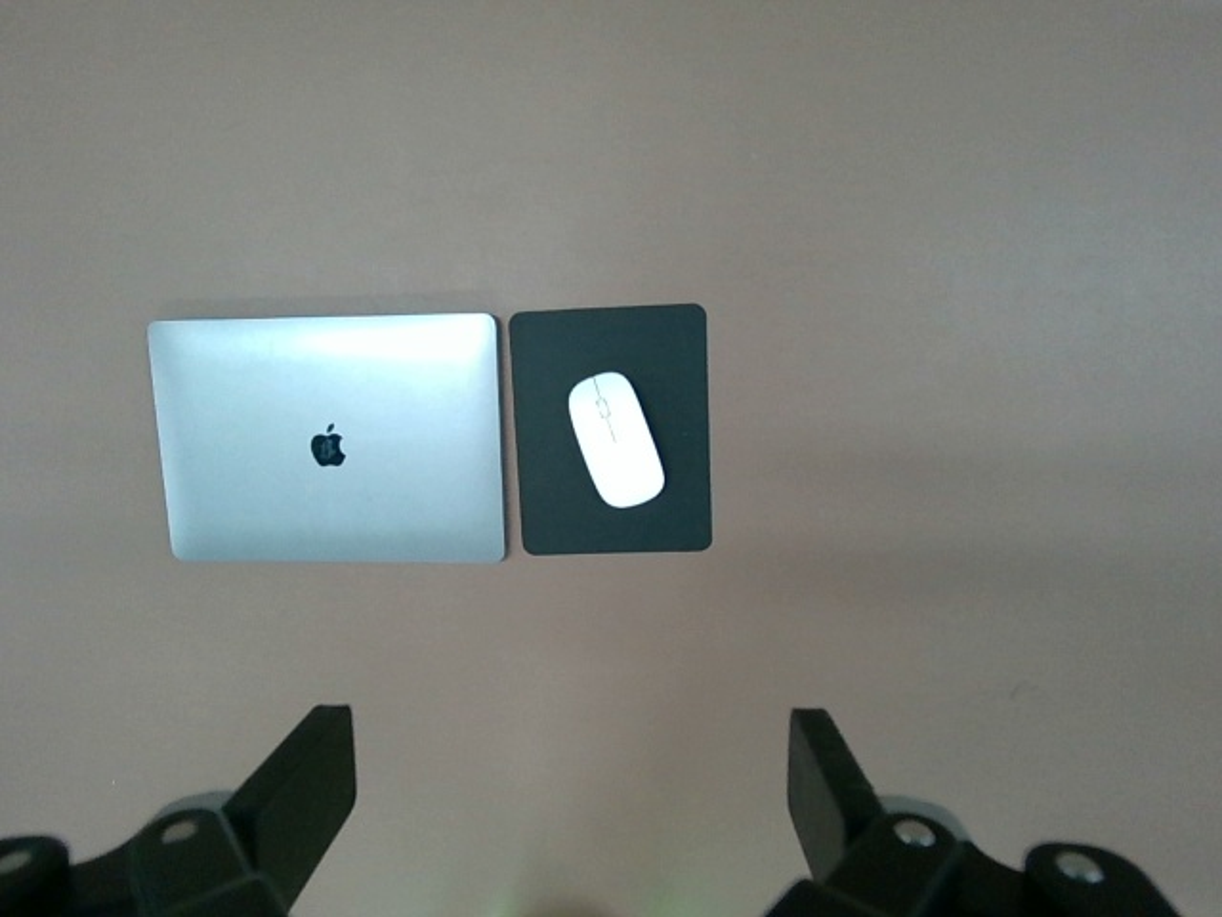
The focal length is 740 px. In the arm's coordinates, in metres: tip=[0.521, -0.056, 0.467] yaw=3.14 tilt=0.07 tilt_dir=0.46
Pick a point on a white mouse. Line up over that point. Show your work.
White mouse: pixel (617, 438)
Spot straight below the gripper: (636, 479)
Gap right in the image ≈ -0.014 m
Gap up in the image ≈ 0.033 m
Image right, in the arm's axes = (cos(yaw), sin(yaw)) = (cos(3.14), sin(3.14)) = (-1.000, 0.002)
Image up, in the arm's axes = (-sin(yaw), cos(yaw)) = (-0.002, -1.000)
Move = gap right · image right + gap up · image up = -0.014 · (-1.000, 0.002) + 0.033 · (-0.002, -1.000) = (0.014, -0.033) m
New position = tip + move = (0.521, -0.056) + (0.014, -0.033) = (0.535, -0.089) m
Distance to move = √(0.014² + (-0.033)²) = 0.036 m
Already lined up (within 0.02 m)? 0.036 ≥ 0.02, so no
